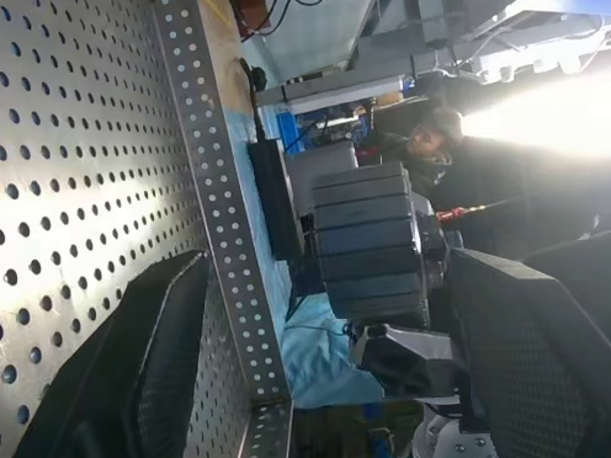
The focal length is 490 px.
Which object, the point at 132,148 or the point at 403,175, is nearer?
the point at 403,175

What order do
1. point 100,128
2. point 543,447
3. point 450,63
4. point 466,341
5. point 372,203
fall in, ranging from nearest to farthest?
point 543,447 → point 466,341 → point 372,203 → point 100,128 → point 450,63

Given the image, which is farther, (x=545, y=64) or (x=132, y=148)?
(x=545, y=64)

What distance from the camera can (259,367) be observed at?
0.452 m

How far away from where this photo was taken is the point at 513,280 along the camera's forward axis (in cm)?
8.5

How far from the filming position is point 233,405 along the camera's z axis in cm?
39.3

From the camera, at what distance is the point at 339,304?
0.145 meters

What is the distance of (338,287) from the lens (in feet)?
0.468

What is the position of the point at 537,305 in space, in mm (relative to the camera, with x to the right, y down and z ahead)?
(37, 12, 78)

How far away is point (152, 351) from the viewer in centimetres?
6.9

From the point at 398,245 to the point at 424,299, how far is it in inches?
0.73

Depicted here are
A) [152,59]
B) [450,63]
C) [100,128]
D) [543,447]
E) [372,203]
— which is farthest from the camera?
[450,63]

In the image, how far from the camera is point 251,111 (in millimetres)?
922

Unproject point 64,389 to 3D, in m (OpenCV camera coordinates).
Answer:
(-0.033, 0.022, 0.063)

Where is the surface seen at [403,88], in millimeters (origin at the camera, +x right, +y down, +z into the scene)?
(192, -277, 954)

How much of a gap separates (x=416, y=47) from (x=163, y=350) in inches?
39.18

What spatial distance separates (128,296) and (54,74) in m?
0.185

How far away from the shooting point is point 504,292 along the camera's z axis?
86mm

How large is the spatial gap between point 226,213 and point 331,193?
30.2 cm

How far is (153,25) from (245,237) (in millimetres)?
201

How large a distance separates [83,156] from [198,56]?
8.66 inches

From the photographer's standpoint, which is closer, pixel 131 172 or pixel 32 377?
pixel 32 377

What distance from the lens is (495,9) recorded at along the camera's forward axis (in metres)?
0.748
